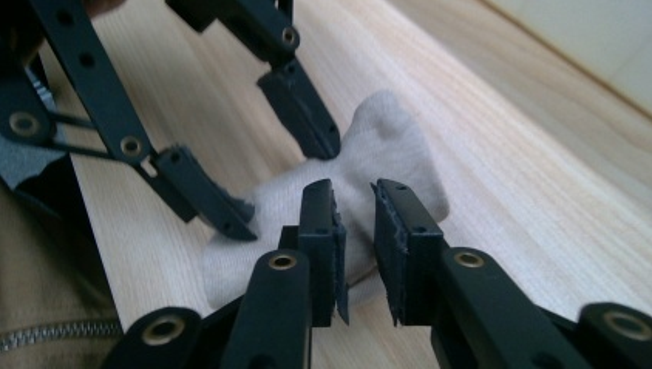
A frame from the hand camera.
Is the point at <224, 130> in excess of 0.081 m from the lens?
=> Yes.
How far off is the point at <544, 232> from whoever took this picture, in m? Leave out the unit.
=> 0.136
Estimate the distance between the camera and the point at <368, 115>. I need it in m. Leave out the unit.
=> 0.105
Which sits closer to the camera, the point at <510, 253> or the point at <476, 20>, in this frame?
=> point at <510, 253>
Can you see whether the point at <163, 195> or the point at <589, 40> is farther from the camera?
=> point at <589, 40>
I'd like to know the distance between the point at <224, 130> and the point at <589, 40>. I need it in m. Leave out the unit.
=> 0.181
